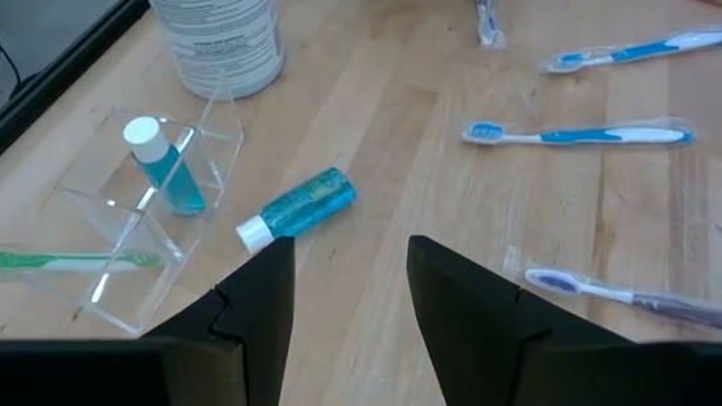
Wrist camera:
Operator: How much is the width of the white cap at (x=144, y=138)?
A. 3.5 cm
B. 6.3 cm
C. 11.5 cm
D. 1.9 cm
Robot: D. 1.9 cm
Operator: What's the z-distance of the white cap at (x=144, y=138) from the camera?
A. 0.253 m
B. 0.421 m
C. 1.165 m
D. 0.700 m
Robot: A. 0.253 m
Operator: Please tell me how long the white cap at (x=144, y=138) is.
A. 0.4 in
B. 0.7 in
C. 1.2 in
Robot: C. 1.2 in
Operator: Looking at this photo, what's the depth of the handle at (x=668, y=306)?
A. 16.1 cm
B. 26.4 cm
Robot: B. 26.4 cm
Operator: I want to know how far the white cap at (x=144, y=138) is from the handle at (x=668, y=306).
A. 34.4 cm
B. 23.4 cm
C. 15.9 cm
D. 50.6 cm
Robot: A. 34.4 cm
